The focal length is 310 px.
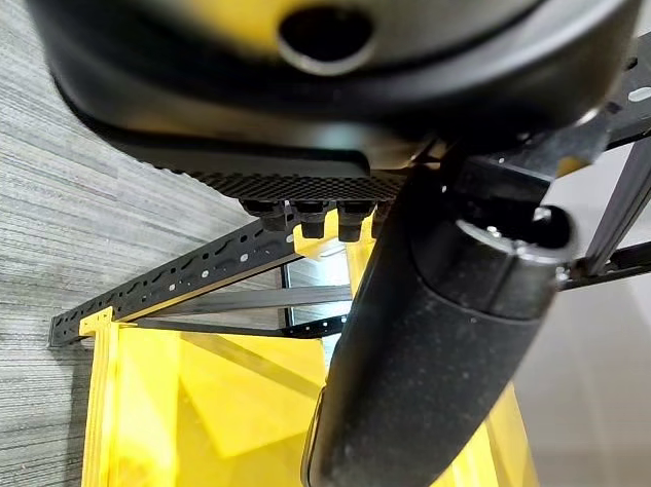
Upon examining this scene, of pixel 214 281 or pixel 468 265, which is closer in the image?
pixel 468 265

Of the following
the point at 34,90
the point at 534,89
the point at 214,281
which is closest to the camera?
the point at 534,89

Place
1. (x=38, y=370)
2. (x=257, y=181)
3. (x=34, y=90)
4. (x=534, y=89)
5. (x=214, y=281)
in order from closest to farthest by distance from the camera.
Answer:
(x=534, y=89) < (x=257, y=181) < (x=214, y=281) < (x=38, y=370) < (x=34, y=90)

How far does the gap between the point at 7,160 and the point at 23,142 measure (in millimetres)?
42

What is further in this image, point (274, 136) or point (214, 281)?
point (214, 281)

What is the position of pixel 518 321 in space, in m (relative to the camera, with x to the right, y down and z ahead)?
(0.038, 0.015, 0.058)

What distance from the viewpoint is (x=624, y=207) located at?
0.979 feet

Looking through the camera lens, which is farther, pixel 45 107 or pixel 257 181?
pixel 45 107

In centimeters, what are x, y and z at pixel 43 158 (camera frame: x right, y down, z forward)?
(-47.9, -14.4, 55.3)

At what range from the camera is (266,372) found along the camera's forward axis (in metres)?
0.566

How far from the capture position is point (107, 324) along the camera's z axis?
0.402 meters

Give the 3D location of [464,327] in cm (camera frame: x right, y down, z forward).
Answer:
(2.8, 1.7, 6.0)

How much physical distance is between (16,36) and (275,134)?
0.816 metres

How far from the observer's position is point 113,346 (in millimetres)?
389

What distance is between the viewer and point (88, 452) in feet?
1.183

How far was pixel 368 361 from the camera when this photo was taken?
2.85 inches

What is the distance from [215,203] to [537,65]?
833 mm

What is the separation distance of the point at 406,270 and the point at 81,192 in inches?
27.50

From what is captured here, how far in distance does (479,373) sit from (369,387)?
0.025m

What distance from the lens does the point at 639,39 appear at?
15.9 centimetres

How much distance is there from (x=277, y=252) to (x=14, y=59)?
2.132 ft

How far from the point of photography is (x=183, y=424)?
423 millimetres

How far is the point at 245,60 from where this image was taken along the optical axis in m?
0.043
